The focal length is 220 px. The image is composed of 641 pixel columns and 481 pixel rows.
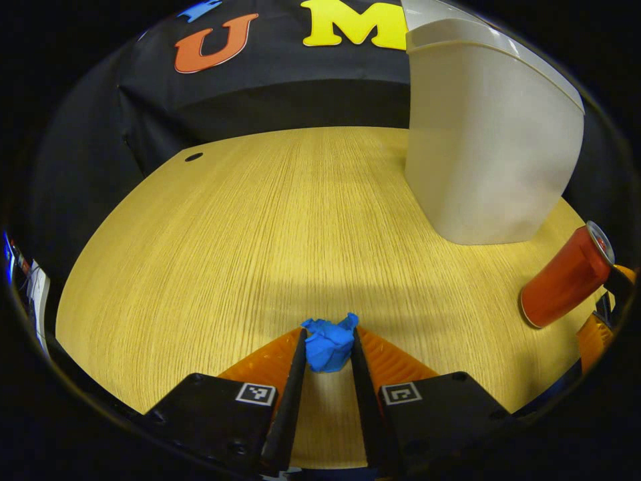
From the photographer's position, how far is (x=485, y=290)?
6.69 inches

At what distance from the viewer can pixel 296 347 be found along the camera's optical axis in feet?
0.380

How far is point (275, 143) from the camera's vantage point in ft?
1.634

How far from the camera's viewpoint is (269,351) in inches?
4.25

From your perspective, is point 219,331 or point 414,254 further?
point 414,254

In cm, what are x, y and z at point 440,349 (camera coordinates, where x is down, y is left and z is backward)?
(10.4, -10.0, -13.7)

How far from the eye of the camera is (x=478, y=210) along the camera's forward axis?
0.179m

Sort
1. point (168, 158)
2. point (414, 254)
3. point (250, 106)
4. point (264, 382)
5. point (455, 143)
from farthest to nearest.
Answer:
point (168, 158)
point (250, 106)
point (414, 254)
point (455, 143)
point (264, 382)

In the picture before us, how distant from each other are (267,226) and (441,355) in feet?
0.802

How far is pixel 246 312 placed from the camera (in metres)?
0.177

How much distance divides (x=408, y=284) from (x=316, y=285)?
8.9 centimetres

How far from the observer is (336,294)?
18.7cm

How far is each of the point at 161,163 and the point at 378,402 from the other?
3.034ft

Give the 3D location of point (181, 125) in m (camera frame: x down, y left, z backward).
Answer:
(-0.438, 0.474, -0.505)

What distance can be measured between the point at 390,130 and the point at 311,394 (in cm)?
69.1

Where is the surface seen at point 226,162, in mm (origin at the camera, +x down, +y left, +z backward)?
(-206, 221, -436)

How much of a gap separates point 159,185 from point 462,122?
23.09 inches

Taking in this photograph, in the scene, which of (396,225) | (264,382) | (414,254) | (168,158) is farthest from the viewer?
(168,158)

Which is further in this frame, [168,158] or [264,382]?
[168,158]

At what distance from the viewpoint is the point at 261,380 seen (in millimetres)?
79

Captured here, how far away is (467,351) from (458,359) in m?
0.013

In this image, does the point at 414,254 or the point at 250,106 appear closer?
the point at 414,254

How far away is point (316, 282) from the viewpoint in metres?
0.198
